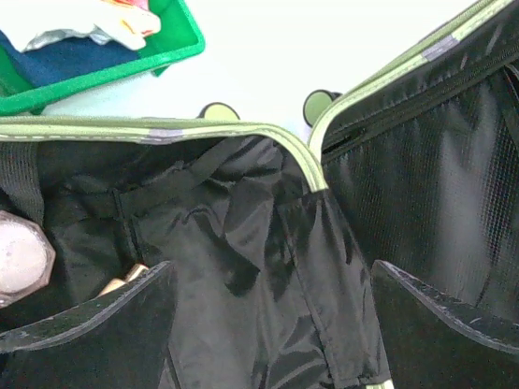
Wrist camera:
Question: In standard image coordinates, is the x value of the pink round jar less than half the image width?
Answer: yes

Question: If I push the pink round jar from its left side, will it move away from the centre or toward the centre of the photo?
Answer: toward the centre

